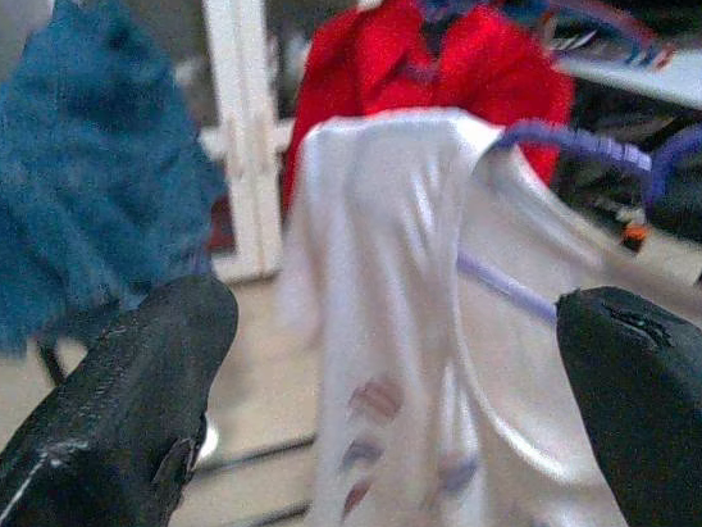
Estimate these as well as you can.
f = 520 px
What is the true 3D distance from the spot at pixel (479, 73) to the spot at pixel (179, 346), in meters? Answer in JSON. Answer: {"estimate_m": 0.621}
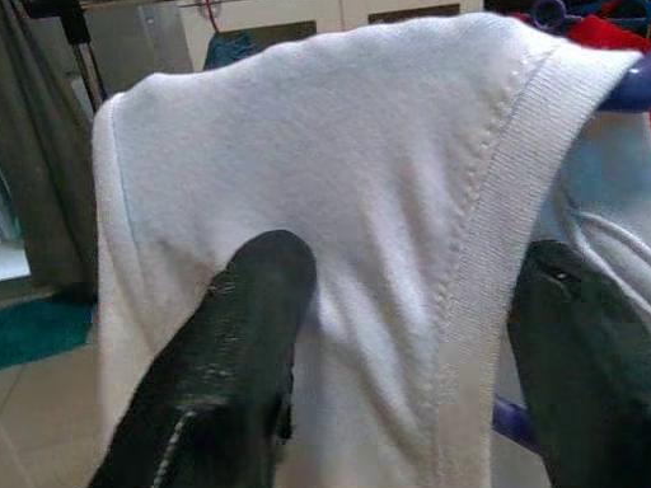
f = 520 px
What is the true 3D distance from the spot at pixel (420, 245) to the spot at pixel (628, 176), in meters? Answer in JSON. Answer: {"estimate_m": 0.039}
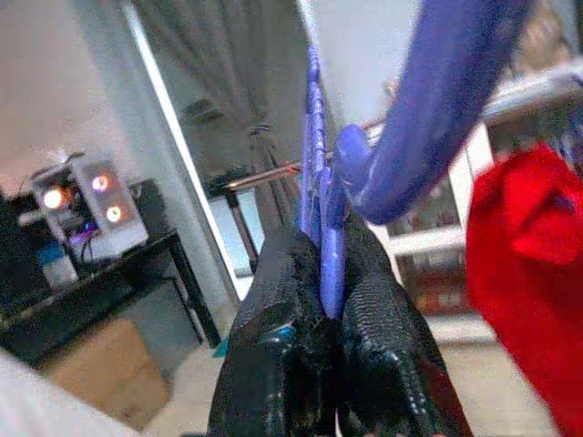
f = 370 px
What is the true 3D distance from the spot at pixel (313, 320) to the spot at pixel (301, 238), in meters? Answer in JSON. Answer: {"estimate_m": 0.022}
